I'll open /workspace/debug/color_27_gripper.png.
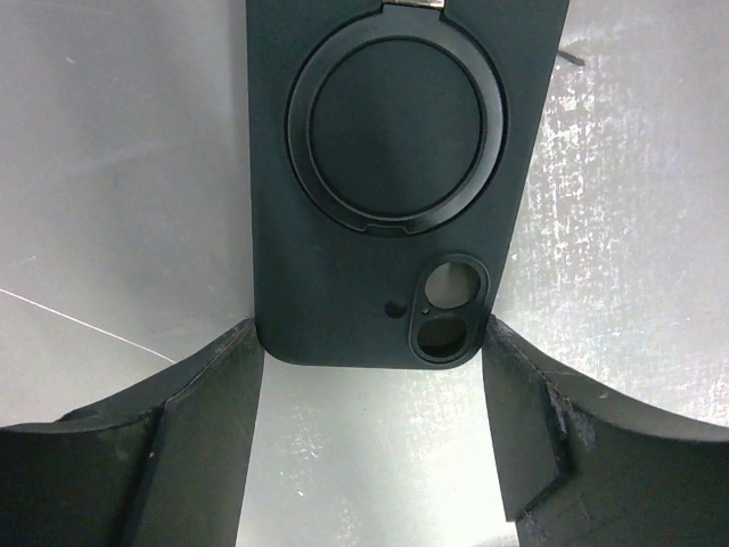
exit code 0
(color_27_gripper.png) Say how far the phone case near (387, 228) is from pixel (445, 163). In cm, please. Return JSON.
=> {"answer_cm": 2.4}
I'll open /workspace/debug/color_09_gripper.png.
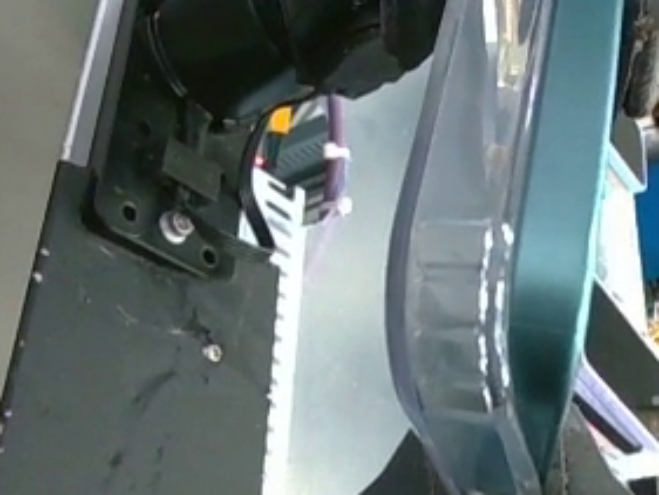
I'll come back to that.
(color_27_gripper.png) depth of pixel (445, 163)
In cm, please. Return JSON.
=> {"answer_cm": 11.9}
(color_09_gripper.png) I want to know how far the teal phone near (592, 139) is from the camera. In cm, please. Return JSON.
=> {"answer_cm": 7.9}
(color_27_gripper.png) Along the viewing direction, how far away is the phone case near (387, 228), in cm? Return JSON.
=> {"answer_cm": 12.6}
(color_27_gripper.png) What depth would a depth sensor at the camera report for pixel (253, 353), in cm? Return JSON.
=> {"answer_cm": 13.1}
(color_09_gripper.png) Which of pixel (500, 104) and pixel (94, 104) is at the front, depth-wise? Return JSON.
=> {"answer": "pixel (500, 104)"}
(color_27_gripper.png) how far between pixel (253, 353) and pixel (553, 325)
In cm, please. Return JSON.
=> {"answer_cm": 10.2}
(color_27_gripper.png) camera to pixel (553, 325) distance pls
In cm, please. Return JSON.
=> {"answer_cm": 15.6}
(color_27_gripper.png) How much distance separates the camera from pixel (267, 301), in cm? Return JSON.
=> {"answer_cm": 13.7}
